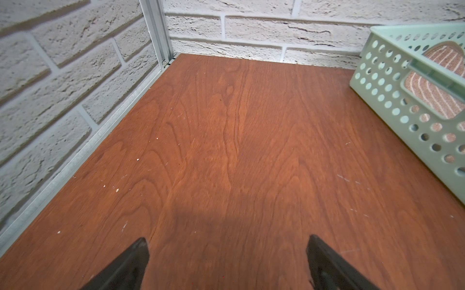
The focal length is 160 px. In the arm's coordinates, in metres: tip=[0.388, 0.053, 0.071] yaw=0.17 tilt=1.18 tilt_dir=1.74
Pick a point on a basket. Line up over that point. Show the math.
Basket: at (394, 59)
Going straight down, the gripper lands at: (231, 258)
Offset right in the picture ≈ 0.227 m
Offset up in the picture ≈ 0.206 m
Picture right, in the arm's axes = (cos(yaw), sin(yaw)) = (cos(0.17), sin(0.17)) = (0.986, 0.169)
Picture up, in the arm's axes = (-sin(yaw), cos(yaw)) = (-0.169, 0.986)
Move = offset right * picture right + offset up * picture up = 0.227 * (0.986, 0.169) + 0.206 * (-0.169, 0.986) = (0.189, 0.241) m
Goal = tip + move = (0.388, 0.053) + (0.189, 0.241) = (0.577, 0.294) m
Distance to move = sqrt(0.189^2 + 0.241^2) = 0.306 m
Lined up already (within 0.02 m)? 0.306 >= 0.02, so no
